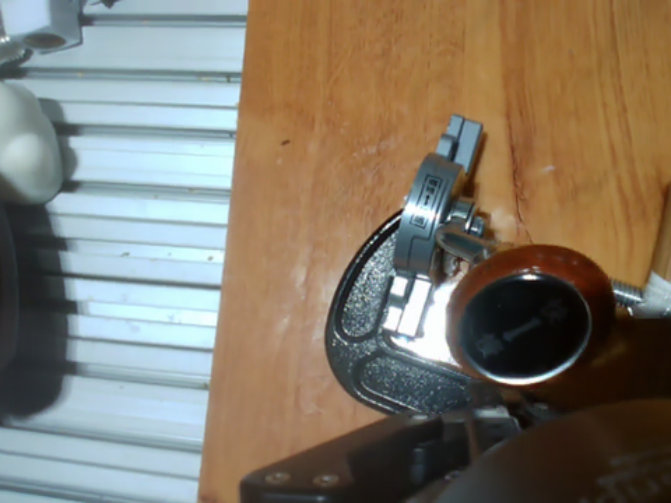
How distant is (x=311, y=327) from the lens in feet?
1.474

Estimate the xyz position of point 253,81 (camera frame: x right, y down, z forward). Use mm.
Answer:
(-61, -127, 480)

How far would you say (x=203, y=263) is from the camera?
476 millimetres

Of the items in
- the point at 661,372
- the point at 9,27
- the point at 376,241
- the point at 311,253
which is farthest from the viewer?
the point at 9,27

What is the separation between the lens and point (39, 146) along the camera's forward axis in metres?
0.477

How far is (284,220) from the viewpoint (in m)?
0.463

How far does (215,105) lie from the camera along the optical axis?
0.487 m

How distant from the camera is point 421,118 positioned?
17.60 inches

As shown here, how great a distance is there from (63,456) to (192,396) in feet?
0.357

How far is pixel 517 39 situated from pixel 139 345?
35.2cm

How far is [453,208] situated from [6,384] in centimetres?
36.9

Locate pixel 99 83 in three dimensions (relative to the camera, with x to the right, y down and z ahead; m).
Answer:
(-0.183, -0.132, 0.512)

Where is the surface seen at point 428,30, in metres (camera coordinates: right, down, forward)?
(0.067, -0.159, 0.453)

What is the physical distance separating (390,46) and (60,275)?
0.994 feet

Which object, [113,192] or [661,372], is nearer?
[661,372]

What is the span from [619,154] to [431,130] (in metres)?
0.129

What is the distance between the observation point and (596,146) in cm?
41.7

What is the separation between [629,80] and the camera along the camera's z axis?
1.368 feet

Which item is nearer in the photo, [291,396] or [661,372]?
[661,372]

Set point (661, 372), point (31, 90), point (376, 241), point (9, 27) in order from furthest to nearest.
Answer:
point (31, 90) → point (9, 27) → point (376, 241) → point (661, 372)

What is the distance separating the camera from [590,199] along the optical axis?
1.361 feet

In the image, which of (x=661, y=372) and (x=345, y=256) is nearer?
(x=661, y=372)

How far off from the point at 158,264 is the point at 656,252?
34.4cm
